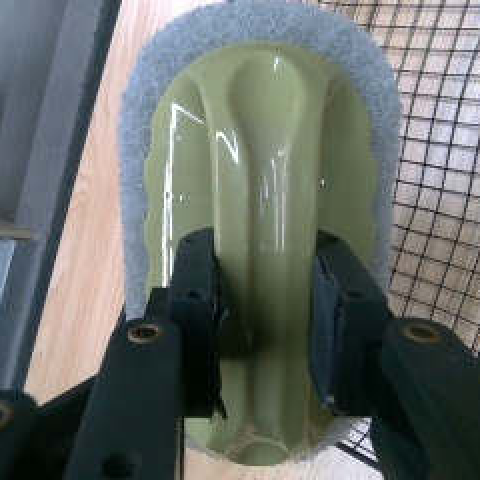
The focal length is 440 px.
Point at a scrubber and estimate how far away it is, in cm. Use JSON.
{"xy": [259, 115], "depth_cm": 8.9}
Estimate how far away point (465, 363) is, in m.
0.06
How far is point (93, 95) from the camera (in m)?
1.47
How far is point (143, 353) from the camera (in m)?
0.07
